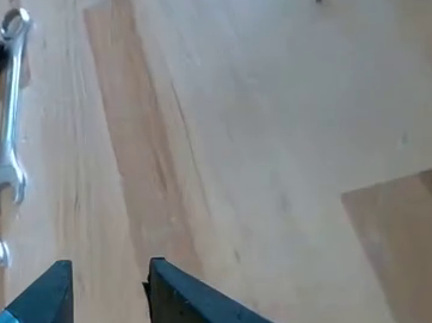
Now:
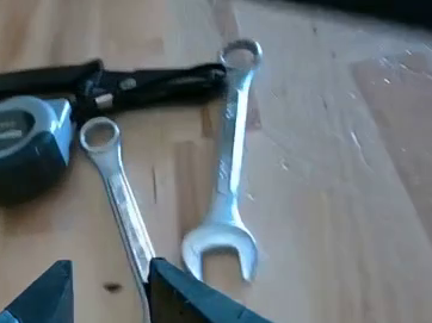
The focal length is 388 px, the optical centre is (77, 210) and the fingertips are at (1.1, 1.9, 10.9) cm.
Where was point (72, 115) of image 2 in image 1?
out of view
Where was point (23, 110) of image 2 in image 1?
out of view
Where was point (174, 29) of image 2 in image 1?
out of view
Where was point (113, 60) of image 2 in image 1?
out of view
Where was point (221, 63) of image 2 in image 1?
out of view
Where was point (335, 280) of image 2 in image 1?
[63, 189]
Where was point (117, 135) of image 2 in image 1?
out of view
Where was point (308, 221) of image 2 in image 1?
[52, 149]
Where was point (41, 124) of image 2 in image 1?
out of view
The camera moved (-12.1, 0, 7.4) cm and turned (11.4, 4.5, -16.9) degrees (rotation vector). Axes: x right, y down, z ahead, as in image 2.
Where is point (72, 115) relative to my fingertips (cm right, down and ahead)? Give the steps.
Same point in image 1: out of view, so can't triangulate
Estimated depth ≈ 21.3 cm
Right of the camera = (x - centre x) · depth / focal length = (72 - 77) · 21.3 / 388 = -0.3 cm
Down from the camera = (y - centre y) · depth / focal length = (115 - 210) · 21.3 / 388 = -5.2 cm
Offset = (right, down, depth) - fingertips = (-0.3, -5.2, 21.3) - (1.1, 1.9, 10.9) = (-1.4, -7.1, 10.4) cm
Between the fingers? no
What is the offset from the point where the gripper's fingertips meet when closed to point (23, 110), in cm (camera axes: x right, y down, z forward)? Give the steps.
Same point in image 1: out of view, so can't triangulate
Estimated depth ≈ 20.1 cm
Right of the camera = (x - centre x) · depth / focal length = (23 - 77) · 20.1 / 388 = -2.8 cm
Down from the camera = (y - centre y) · depth / focal length = (110 - 210) · 20.1 / 388 = -5.2 cm
Offset = (right, down, depth) - fingertips = (-2.8, -5.2, 20.1) - (1.1, 1.9, 10.9) = (-3.9, -7.1, 9.2) cm
Between the fingers? no
